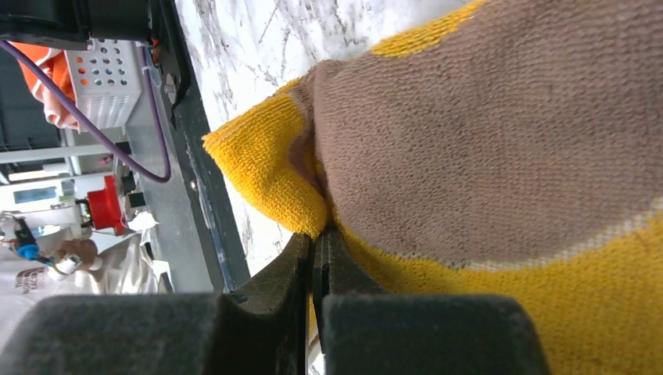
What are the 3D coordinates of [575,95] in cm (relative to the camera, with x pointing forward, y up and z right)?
(7.7, 2.2, 5.6)

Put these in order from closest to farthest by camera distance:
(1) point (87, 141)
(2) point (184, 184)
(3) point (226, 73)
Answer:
(3) point (226, 73) → (2) point (184, 184) → (1) point (87, 141)

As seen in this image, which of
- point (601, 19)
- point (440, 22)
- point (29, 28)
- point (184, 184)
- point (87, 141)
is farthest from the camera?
point (87, 141)

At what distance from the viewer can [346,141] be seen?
118 mm

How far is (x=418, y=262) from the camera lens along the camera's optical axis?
11.6cm

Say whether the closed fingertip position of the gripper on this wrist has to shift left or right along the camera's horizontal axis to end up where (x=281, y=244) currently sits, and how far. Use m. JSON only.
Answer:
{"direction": "left", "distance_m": 0.028}

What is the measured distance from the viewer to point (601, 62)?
0.073 meters

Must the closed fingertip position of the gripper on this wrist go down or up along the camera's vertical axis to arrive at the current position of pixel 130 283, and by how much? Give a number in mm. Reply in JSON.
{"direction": "down", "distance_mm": 234}

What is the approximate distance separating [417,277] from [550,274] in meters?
0.041

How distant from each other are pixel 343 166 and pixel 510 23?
2.56 inches

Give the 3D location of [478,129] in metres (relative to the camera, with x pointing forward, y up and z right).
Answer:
(0.093, 0.017, 0.040)

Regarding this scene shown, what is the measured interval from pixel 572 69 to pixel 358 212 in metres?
0.075

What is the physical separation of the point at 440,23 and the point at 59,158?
2.153m

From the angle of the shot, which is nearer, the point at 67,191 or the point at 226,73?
the point at 226,73

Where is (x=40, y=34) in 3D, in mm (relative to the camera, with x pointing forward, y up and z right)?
(282, 131, -247)

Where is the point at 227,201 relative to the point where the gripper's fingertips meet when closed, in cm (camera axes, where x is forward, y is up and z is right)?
(14.9, 0.8, -8.7)

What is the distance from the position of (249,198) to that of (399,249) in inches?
2.33

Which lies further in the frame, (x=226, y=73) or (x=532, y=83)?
(x=226, y=73)

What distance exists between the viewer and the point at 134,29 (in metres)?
0.334

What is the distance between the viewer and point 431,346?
0.031 m

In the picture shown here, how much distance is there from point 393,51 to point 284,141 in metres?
0.051

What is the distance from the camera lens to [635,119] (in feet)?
0.236

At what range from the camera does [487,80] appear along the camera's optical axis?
88mm

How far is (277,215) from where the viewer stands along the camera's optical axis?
131 millimetres

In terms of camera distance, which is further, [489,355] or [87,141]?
[87,141]

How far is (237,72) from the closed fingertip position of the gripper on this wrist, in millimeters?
142

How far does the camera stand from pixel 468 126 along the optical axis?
0.310 feet
